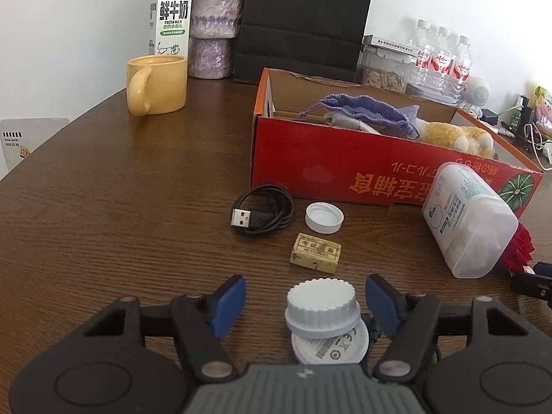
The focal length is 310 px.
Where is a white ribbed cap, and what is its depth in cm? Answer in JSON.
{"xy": [323, 307], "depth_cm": 13.6}
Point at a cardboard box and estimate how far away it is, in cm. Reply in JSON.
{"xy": [323, 162], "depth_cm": 24.7}
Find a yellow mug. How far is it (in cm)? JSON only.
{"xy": [156, 83], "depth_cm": 36.0}
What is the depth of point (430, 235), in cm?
25.8
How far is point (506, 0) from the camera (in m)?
0.567
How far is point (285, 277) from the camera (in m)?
0.195
